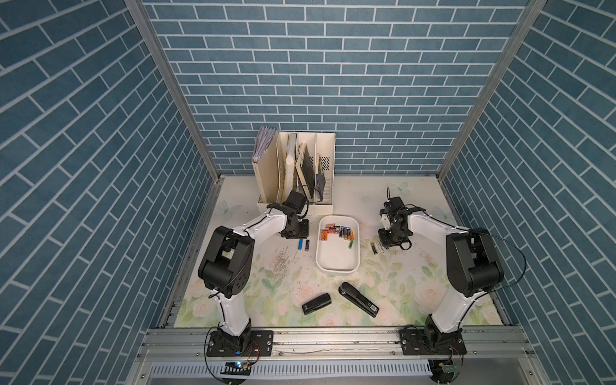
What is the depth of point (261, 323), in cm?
79.4
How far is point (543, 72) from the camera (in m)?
0.704
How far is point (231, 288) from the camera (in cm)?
48.7
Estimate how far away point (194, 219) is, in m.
1.079
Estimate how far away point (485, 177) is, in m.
0.948
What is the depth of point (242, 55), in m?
0.832
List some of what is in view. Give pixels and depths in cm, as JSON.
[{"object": "purple paper stack folder", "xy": [265, 136], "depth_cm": 95.8}, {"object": "white ribbed cable duct", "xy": [210, 368], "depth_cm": 71.5}, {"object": "black framed tablet board", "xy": [304, 159], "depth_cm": 99.5}, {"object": "aluminium front rail", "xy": [154, 345], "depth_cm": 76.3}, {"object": "dark small notebook", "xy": [321, 179], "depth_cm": 116.9}, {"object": "small black stapler", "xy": [314, 304], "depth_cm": 79.5}]
